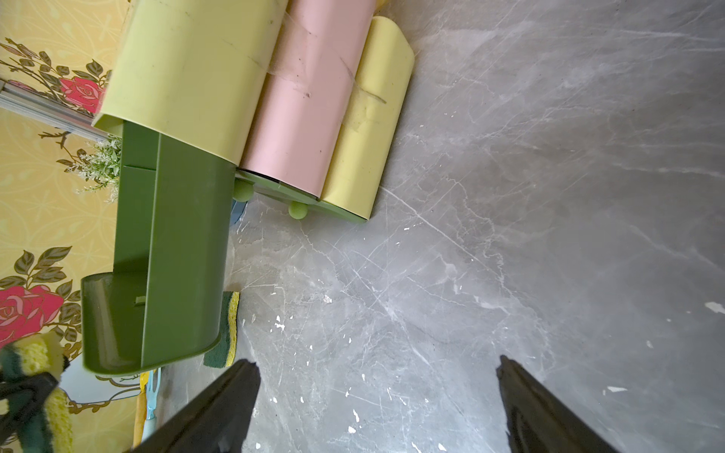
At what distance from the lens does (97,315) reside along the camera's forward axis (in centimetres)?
19.7

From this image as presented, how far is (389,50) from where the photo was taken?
0.867ft

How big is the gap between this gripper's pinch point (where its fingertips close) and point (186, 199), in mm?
145

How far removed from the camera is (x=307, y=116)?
207 millimetres

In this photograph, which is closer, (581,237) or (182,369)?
(581,237)

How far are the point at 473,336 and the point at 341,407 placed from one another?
0.16 m

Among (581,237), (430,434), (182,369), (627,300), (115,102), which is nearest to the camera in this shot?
(115,102)

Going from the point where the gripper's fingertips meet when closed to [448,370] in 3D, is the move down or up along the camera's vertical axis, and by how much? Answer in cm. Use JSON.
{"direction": "down", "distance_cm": 6.2}

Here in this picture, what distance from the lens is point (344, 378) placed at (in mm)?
276

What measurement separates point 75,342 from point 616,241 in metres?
0.96

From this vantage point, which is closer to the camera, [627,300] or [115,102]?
[115,102]

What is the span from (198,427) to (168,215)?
12.4 centimetres

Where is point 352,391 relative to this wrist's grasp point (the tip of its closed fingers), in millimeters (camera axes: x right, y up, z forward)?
(-19, -109, 171)

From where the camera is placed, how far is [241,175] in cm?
19.9

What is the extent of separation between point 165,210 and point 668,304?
0.30 meters

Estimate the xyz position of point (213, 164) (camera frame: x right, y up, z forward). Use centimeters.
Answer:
(-10.2, 3.9, 16.5)

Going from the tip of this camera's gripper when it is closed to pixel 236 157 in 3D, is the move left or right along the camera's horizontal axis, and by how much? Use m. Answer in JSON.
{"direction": "left", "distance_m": 0.095}

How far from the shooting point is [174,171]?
15.0cm

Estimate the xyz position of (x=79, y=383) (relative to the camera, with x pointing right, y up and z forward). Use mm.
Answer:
(-655, -324, 571)

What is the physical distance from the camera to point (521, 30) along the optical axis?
0.25 metres

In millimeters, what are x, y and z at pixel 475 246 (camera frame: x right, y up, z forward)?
(93, -15, 226)

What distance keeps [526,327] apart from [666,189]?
0.12m

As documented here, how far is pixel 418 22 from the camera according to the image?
1.109ft

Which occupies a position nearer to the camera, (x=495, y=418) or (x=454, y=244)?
(x=495, y=418)

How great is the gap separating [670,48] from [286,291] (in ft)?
1.43

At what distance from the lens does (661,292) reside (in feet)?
0.51

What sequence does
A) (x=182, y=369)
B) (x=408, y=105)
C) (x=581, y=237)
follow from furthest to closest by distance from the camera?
(x=182, y=369), (x=408, y=105), (x=581, y=237)
